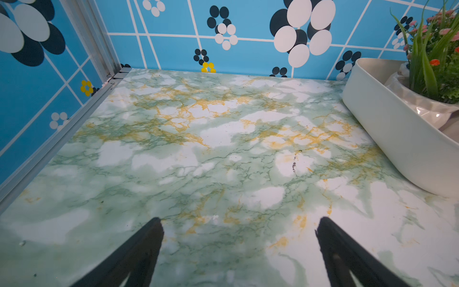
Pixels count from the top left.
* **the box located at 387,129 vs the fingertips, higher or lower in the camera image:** Higher
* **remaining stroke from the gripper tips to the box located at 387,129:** 15.7 cm
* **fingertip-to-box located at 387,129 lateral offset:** Right 22.8 cm
